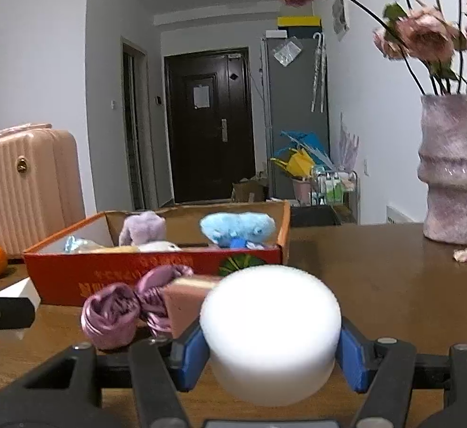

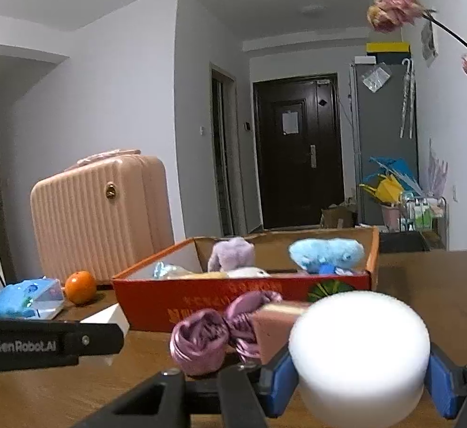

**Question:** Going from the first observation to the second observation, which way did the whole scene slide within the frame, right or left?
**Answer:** Right

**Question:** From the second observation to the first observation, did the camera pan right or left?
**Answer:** Right

